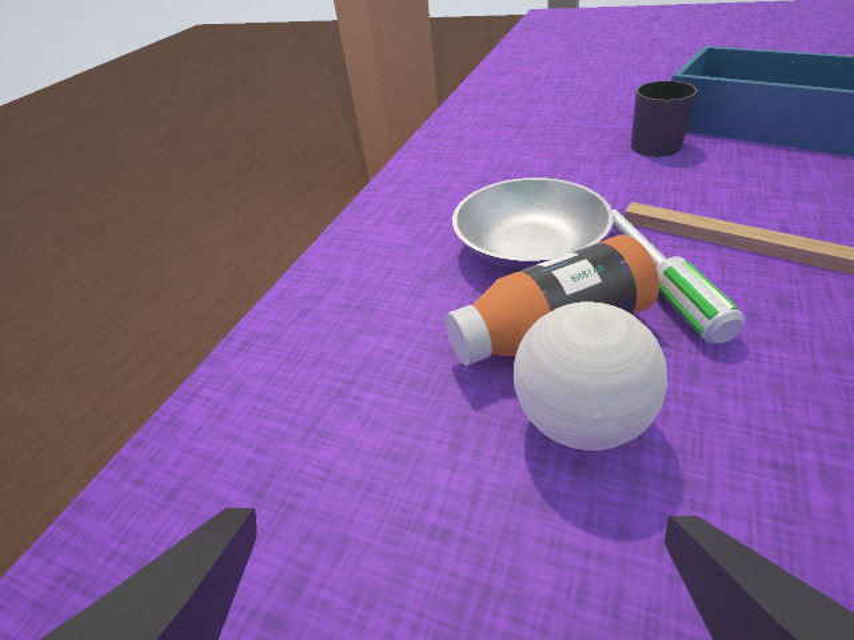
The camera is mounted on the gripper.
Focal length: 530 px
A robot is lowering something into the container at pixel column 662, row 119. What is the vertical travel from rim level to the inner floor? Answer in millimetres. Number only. 45
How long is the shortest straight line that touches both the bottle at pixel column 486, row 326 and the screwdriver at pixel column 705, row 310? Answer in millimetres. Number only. 13
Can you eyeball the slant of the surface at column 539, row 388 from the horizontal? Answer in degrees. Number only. 66
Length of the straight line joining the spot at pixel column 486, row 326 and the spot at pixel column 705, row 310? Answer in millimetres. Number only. 118
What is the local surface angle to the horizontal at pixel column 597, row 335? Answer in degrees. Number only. 12
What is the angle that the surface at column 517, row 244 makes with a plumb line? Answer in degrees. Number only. 90
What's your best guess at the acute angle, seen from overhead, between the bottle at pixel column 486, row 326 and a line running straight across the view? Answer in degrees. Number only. 23
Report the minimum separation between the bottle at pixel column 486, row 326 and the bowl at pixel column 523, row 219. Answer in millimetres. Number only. 7
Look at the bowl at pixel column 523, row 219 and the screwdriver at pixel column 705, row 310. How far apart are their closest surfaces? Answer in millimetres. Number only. 8
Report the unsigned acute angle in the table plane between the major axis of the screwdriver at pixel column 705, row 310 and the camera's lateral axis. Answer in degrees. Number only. 77
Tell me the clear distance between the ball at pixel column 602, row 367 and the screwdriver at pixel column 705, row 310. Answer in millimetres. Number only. 54
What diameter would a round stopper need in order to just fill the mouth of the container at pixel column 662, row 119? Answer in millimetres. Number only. 44
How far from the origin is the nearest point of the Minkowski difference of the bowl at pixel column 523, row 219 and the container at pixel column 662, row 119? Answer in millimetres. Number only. 115
